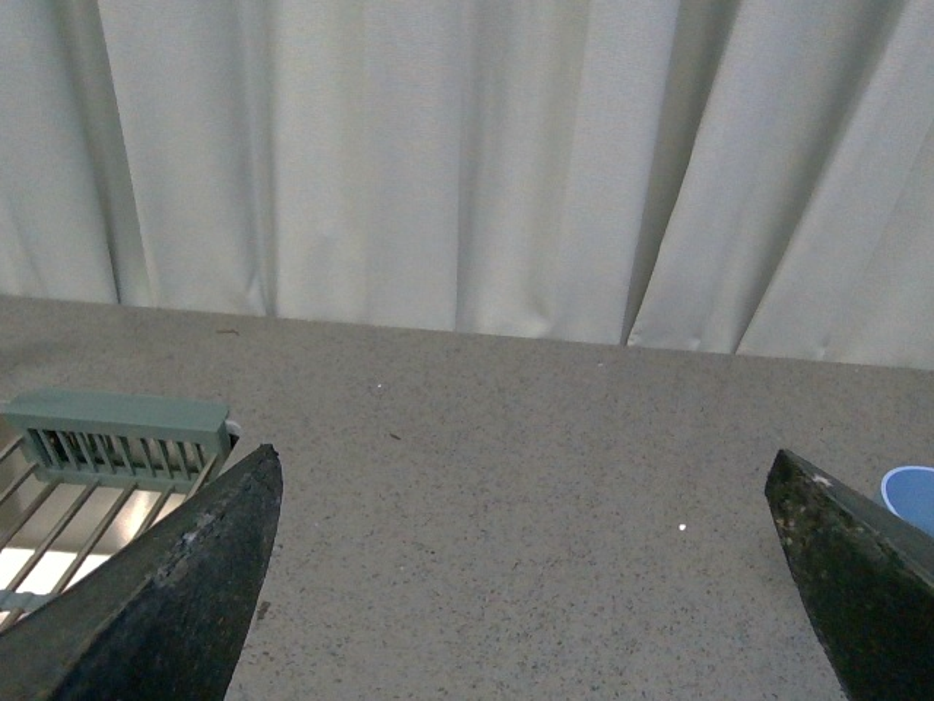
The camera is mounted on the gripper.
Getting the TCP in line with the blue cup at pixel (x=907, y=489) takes 26.0 centimeters to the right and 17.9 centimeters down.
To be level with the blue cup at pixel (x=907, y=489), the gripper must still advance 18.7 centimeters.
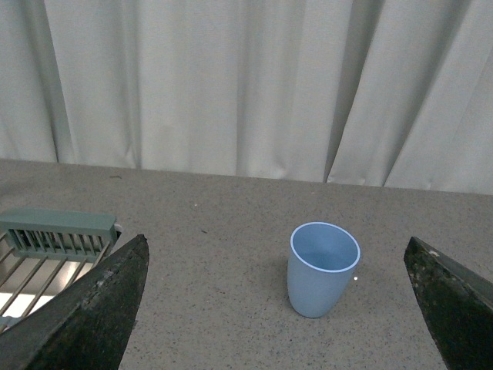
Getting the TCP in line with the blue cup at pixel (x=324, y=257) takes 9.2 centimeters to the right and 21.0 centimeters down.
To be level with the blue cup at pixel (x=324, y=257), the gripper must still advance 22.3 centimeters.
